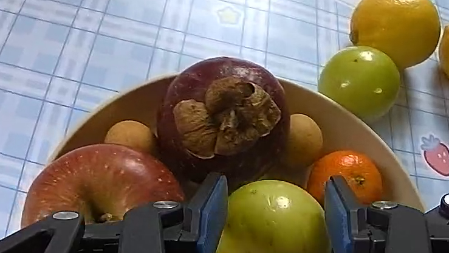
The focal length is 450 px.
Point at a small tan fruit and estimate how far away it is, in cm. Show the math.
Position in the image: (133, 131)
Endpoints: (109, 129), (155, 140)
Apparent size = √((155 - 109)² + (140 - 129)²) = 47 px
Physical size ≈ 2.1 cm
Distance from the camera = focal length × physical size / apparent size = 450 × 2.1 / 47 = 20.1 cm
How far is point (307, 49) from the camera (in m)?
0.29
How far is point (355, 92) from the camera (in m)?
0.24
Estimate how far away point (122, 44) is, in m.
0.25
